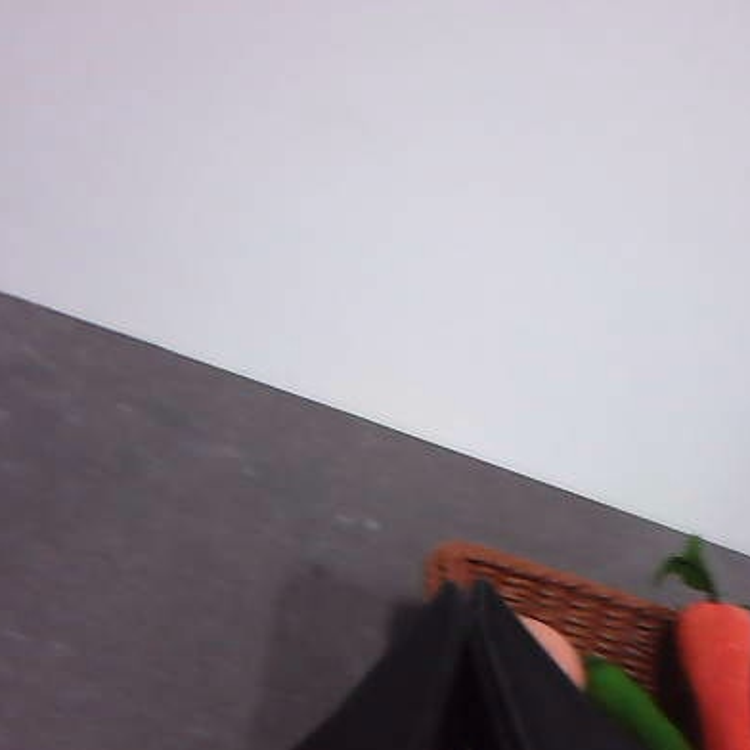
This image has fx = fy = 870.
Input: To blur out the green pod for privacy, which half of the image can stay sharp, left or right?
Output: left
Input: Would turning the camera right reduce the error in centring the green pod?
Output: yes
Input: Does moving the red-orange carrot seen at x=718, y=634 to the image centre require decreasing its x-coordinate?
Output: yes
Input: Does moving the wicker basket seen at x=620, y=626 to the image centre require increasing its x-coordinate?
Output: no
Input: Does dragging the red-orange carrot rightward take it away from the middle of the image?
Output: yes
